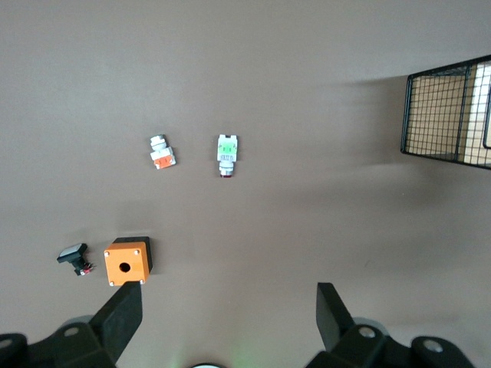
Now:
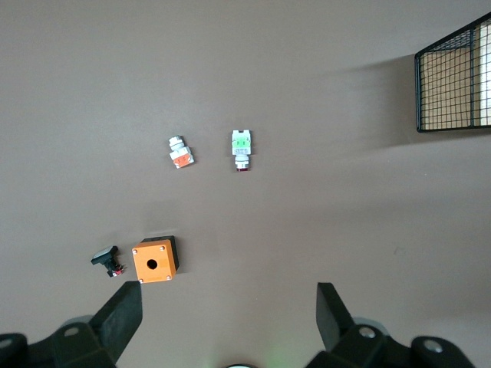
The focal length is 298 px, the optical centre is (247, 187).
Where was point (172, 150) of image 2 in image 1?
[153, 150]
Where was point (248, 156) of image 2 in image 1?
[233, 163]
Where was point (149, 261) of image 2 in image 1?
[121, 264]
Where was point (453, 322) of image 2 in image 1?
[410, 329]
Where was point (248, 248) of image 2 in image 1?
[225, 254]
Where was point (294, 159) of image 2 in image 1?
[279, 168]
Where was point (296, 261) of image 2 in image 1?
[271, 269]
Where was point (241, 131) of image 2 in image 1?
[228, 136]
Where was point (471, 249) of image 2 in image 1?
[434, 266]
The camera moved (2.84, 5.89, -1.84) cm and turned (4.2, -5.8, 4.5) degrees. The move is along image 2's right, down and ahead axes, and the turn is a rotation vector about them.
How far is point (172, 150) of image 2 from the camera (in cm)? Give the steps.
Same point in image 1: (153, 150)
Lens distortion: small
Corrected for the turn = (153, 150) rotated by (-4.2, 5.8, -4.5) degrees = (184, 179)
Parallax in y = 179 - 150 = 29 px
Pixels from centre = 179 - 187 = -8 px
Depth = (focal length * move down - pixels from centre * move ahead) / parallax = (298 * 5.89 - (-8) * (-1.84)) / 29 = (1755.22 - 14.72) / 29 = 1740.5 / 29 = 60.0 cm
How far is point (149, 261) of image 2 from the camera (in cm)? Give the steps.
Same point in image 1: (121, 264)
Lens distortion: small
Corrected for the turn = (121, 264) rotated by (-4.2, 5.8, -4.5) degrees = (160, 293)
Parallax in y = 293 - 261 = 32 px
Pixels from centre = 293 - 187 = 106 px
Depth = (focal length * move down - pixels from centre * move ahead) / parallax = (298 * 5.89 - 106 * (-1.84)) / 32 = (1755.22 - (-195.04)) / 32 = 1950.26 / 32 = 60.9 cm
